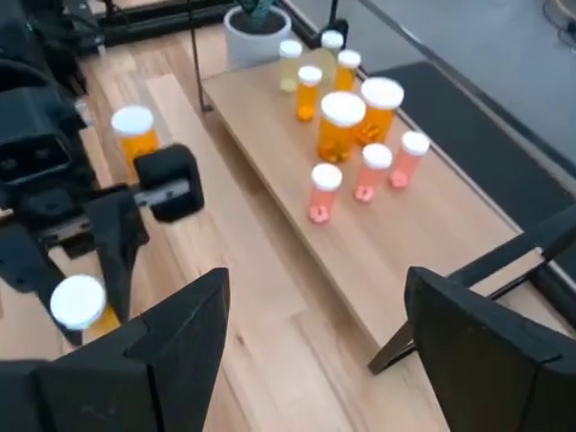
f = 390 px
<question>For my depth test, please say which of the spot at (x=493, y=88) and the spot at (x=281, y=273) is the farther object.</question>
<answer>spot at (x=493, y=88)</answer>
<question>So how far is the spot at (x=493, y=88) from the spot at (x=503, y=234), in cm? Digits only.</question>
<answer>214.8</answer>
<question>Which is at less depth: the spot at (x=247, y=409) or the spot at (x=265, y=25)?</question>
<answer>spot at (x=247, y=409)</answer>
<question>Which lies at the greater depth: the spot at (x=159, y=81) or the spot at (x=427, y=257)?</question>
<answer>spot at (x=159, y=81)</answer>
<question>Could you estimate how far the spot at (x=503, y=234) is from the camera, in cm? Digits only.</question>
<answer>40.3</answer>
